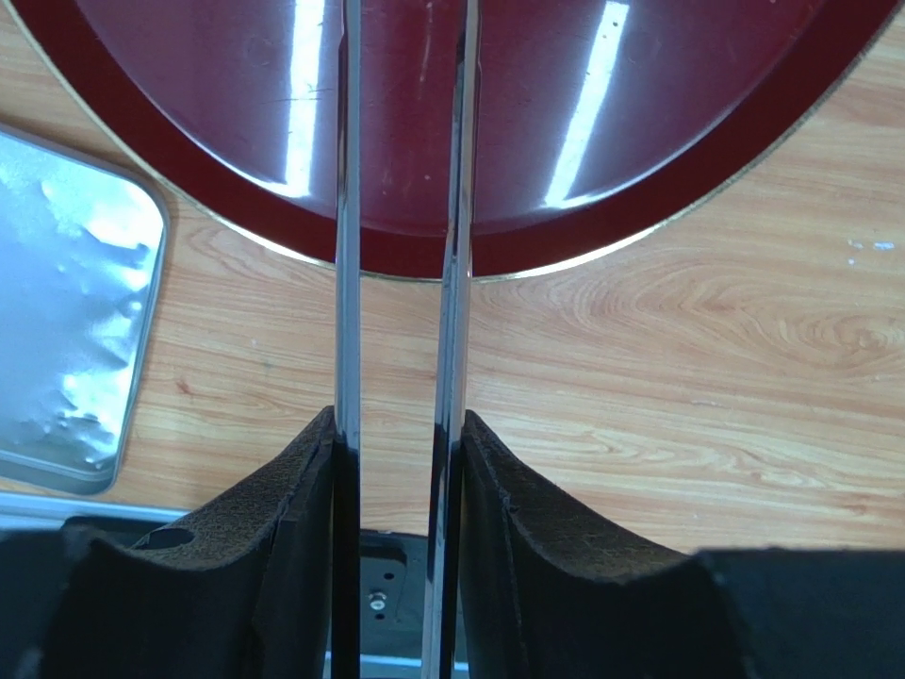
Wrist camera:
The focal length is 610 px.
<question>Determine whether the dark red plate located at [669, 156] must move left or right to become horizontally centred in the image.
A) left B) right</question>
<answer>A</answer>
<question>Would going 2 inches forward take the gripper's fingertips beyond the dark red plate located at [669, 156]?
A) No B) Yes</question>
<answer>A</answer>
